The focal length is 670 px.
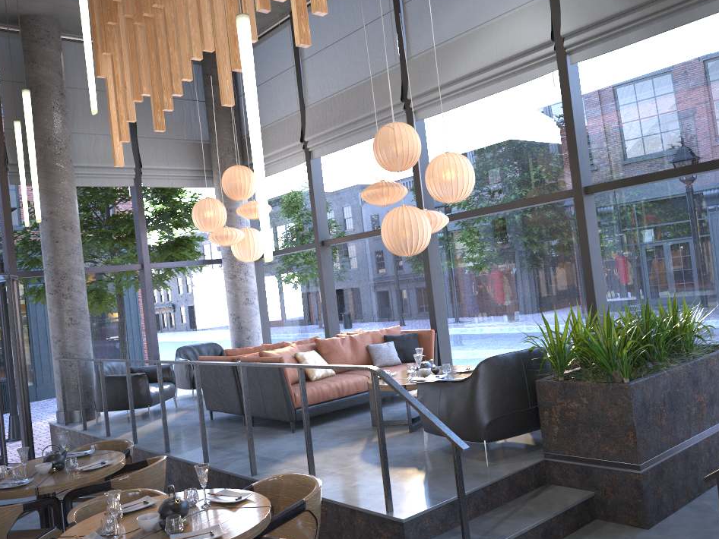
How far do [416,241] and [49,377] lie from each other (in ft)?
45.9

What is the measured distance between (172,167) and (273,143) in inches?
64.2

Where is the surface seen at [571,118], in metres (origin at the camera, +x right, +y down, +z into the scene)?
(2.01, -1.43, 6.38)

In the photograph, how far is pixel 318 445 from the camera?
5.86 metres

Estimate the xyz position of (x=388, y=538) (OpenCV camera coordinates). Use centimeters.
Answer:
(17, 156, 391)

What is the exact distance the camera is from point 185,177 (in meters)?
10.6

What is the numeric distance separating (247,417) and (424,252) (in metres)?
3.54

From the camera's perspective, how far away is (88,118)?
9668mm

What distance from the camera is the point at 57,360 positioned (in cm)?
872

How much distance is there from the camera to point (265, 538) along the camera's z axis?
10.8 feet

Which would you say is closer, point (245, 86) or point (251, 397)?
point (245, 86)

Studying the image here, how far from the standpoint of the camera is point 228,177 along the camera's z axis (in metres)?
8.94

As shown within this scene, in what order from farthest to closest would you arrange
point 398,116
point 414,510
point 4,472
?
point 398,116
point 4,472
point 414,510

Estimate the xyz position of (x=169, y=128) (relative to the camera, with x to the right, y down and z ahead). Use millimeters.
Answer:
(-2952, -2194, 10475)

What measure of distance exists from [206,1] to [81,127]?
440cm

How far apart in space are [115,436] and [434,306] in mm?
3855

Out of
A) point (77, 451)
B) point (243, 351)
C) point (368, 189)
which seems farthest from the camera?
point (243, 351)

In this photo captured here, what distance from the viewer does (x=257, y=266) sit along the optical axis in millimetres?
10922

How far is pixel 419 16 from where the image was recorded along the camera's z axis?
7782 mm

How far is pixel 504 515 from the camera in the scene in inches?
164

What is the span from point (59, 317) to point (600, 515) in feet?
23.0

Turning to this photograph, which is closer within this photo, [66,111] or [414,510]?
[414,510]

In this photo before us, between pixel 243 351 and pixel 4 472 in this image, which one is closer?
pixel 4 472
